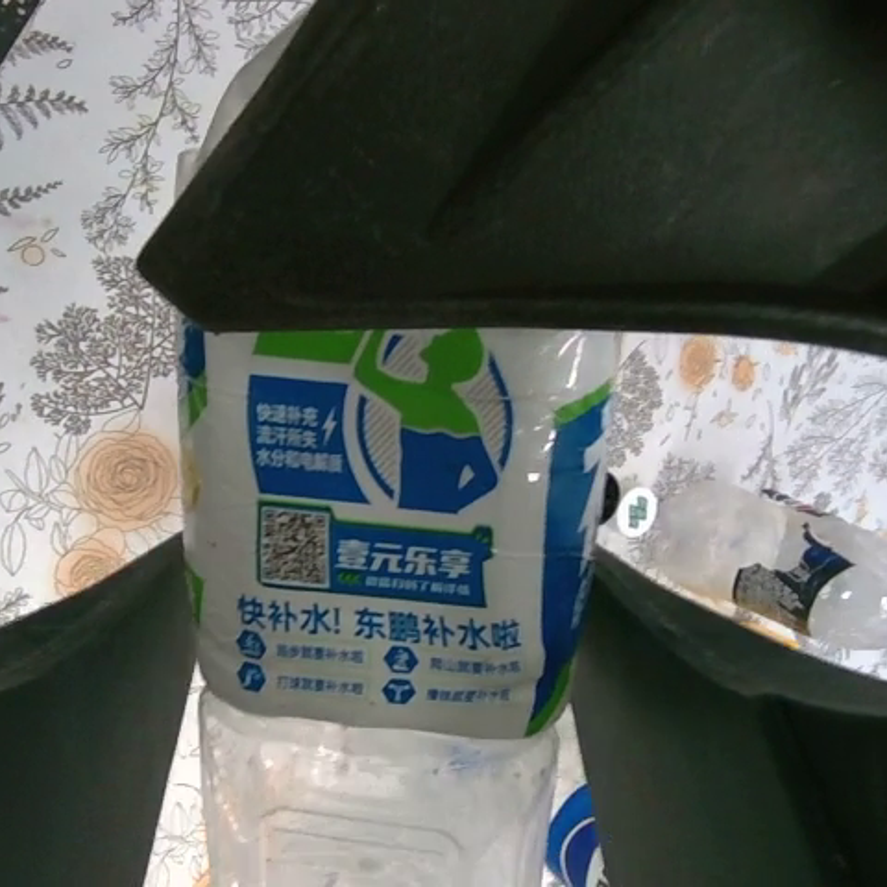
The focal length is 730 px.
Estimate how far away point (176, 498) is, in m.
0.300
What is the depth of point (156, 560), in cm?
12.0
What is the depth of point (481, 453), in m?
0.094
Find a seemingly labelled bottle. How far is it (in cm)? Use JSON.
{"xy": [788, 562], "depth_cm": 33.2}
